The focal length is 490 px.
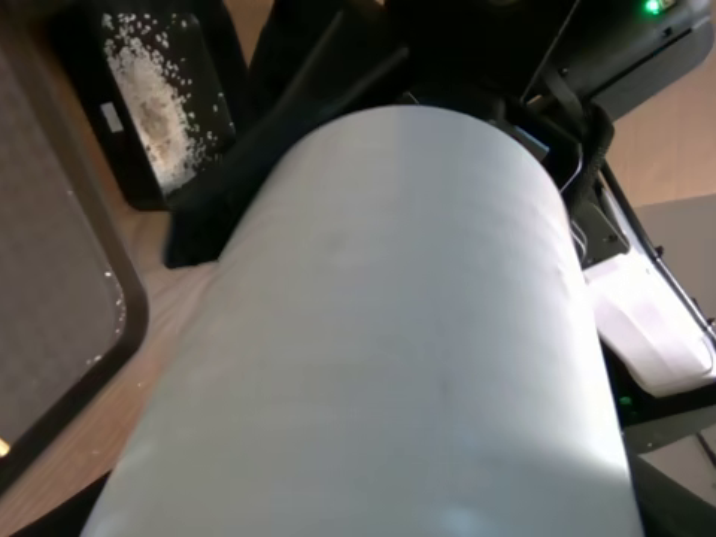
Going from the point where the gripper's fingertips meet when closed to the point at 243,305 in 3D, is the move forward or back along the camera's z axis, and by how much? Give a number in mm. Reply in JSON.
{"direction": "back", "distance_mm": 27}

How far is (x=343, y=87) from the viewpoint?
0.102m

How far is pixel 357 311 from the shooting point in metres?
0.061

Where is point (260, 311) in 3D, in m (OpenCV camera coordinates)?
(-0.013, 0.006, 0.066)

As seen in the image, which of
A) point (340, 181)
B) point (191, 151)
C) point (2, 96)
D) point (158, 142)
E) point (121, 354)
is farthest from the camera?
point (191, 151)

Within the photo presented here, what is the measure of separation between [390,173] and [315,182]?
1.3 cm

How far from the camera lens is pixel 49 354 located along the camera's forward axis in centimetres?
33.9

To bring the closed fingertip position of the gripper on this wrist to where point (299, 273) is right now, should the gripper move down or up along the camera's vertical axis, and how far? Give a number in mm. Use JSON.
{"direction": "up", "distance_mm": 33}

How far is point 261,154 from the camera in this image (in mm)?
90

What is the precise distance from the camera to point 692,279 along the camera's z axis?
10.574 ft

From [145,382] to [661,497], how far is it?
16.95 inches

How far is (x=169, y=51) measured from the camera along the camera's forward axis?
523 millimetres

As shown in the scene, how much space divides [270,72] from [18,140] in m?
0.281

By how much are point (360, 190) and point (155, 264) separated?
1.424 feet

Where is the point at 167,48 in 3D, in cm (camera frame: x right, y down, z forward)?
(-20.3, -23.5, 52.1)

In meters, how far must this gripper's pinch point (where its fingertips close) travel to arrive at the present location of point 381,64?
0.079

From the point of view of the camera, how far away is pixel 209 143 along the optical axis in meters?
0.579

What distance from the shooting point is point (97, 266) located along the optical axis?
0.392 metres

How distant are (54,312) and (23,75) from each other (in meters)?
0.170

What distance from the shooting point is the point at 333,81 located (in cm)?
10.2

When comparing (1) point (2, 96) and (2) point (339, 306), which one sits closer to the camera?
(2) point (339, 306)

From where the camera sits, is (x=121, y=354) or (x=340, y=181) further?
(x=121, y=354)

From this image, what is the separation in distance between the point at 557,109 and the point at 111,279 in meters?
0.362

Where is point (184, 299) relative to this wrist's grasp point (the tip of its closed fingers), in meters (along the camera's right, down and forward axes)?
(-0.180, -0.003, 0.408)

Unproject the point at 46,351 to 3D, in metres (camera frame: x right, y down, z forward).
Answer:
(-0.215, 0.057, 0.338)

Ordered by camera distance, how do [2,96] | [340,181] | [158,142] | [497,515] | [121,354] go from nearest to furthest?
[497,515]
[340,181]
[2,96]
[121,354]
[158,142]

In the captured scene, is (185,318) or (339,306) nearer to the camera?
(339,306)
